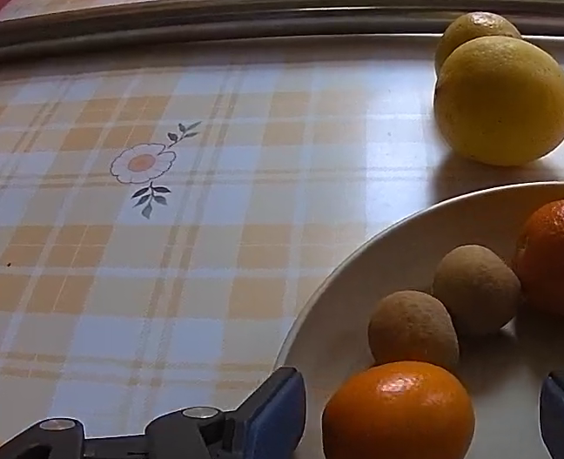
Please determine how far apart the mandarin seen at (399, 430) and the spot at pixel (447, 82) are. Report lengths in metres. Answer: About 0.164 metres.
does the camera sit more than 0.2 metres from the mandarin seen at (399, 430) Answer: No.
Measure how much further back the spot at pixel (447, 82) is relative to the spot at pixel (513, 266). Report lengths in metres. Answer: About 0.052 metres.
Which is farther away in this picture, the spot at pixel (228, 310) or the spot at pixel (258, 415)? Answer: The spot at pixel (228, 310).
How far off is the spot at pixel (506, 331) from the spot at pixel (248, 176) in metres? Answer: About 0.134 metres.
